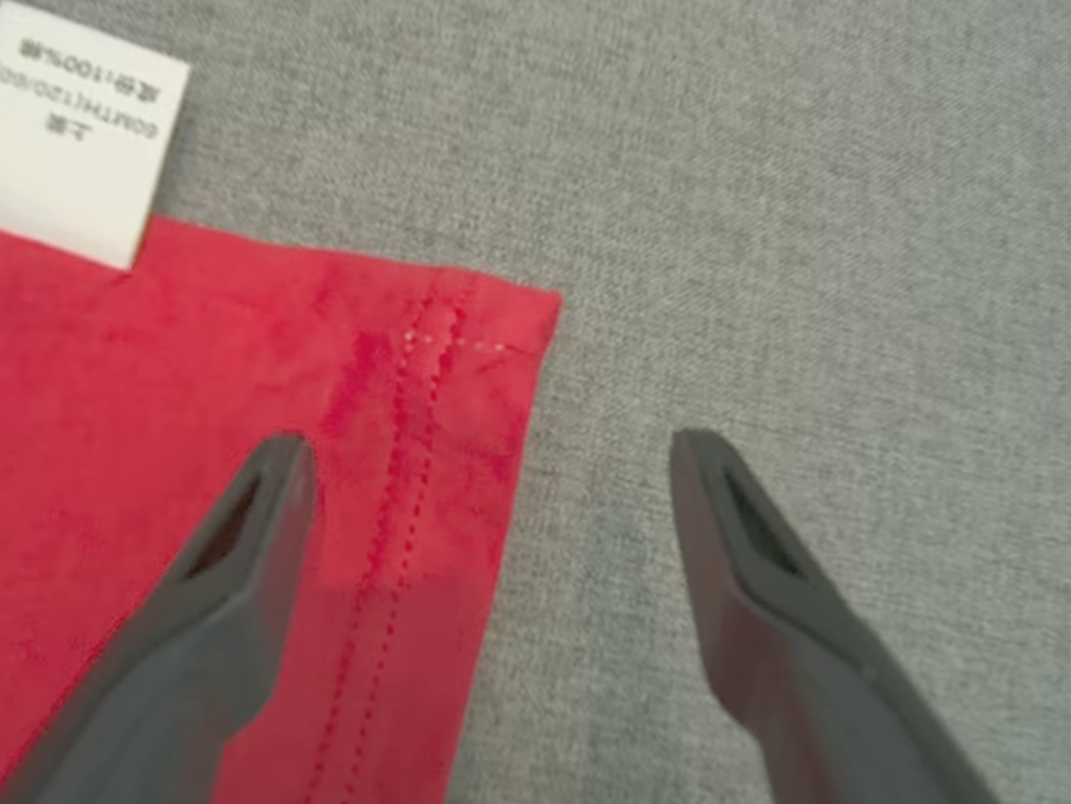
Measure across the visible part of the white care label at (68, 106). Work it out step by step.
Real size ≈ 3.0 cm
Edge pixels: (25, 238), (94, 31)
Apparent size = sqrt((94 - 25)^2 + (238 - 31)^2) = 218 px
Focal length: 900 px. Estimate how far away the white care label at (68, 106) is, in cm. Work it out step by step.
Distance = focal length * real size / apparent size = 900 * 3.0 / 218 = 12.4 cm
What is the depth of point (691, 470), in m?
0.100
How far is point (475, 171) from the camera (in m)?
0.146
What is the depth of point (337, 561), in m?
0.125
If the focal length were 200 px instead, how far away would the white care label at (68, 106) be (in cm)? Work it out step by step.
Distance = focal length * real size / apparent size = 200 * 3.0 / 218 = 2.8 cm
